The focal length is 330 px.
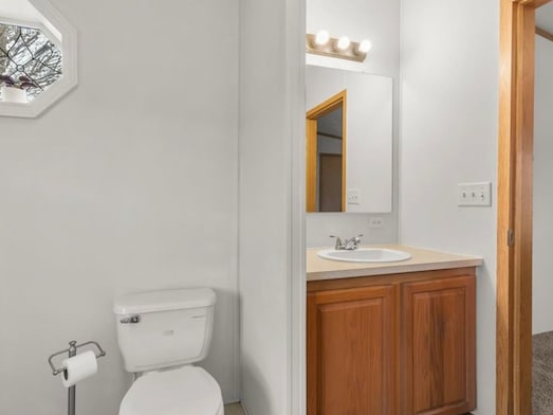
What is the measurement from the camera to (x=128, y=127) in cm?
156

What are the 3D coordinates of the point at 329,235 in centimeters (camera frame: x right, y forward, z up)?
(33, 213, -18)

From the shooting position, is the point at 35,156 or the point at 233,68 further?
the point at 233,68

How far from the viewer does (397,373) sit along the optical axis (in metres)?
1.56

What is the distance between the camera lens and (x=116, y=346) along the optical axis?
1.57 metres

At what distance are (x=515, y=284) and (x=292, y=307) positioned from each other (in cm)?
110

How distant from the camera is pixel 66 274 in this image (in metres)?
1.48

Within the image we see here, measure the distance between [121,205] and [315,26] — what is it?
1.59 m

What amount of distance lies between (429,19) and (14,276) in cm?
264

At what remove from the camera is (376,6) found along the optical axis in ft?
7.26

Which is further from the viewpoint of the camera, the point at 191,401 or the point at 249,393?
the point at 249,393

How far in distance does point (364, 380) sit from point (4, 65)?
7.34 ft

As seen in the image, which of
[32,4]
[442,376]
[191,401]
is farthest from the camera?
[442,376]

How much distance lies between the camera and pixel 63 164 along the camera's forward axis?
1.47 m

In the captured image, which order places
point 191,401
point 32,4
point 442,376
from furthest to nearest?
point 442,376 → point 32,4 → point 191,401

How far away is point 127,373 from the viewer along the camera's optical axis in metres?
1.59

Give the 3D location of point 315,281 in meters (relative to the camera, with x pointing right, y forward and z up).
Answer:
(0.16, 1.39, -0.31)

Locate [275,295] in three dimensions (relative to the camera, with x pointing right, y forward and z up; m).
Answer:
(-0.01, 1.31, -0.35)

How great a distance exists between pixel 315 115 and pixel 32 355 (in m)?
1.96

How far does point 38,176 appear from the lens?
56.4 inches

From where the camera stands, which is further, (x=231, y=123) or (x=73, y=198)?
(x=231, y=123)

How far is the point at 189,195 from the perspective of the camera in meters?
1.68

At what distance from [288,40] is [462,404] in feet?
6.23
